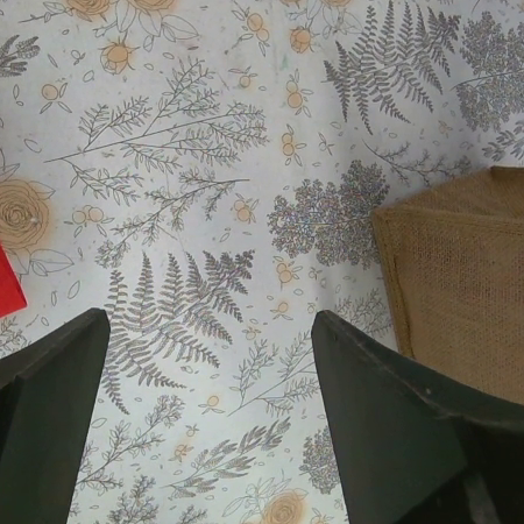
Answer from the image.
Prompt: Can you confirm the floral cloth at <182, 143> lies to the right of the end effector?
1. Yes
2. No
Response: 2.

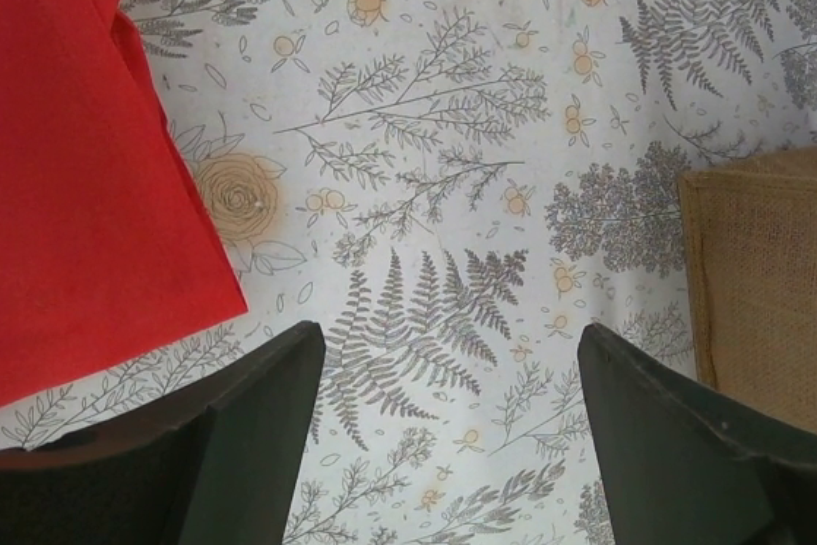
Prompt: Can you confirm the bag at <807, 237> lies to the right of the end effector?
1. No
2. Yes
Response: 2.

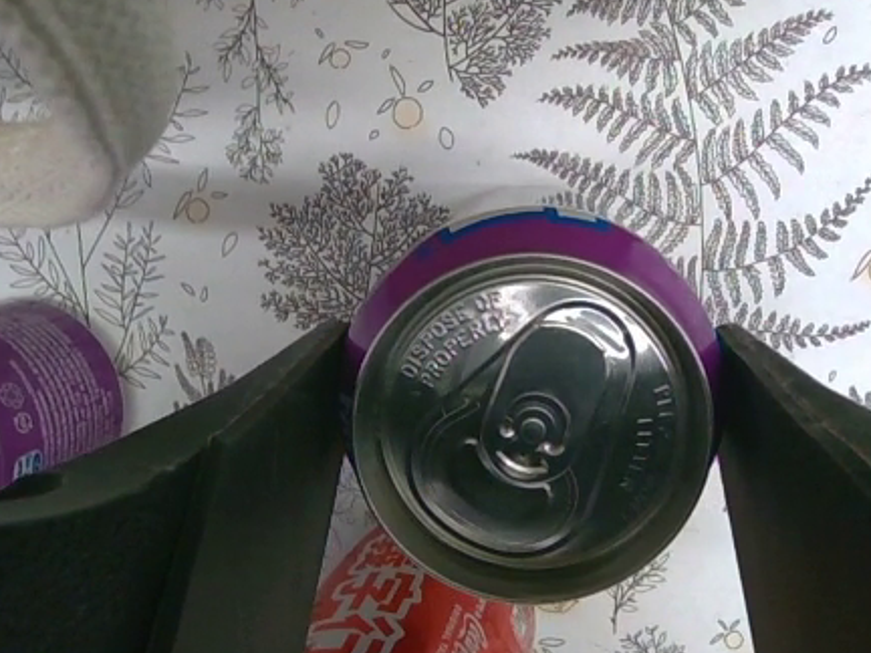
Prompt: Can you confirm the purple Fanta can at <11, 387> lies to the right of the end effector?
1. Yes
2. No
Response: 2.

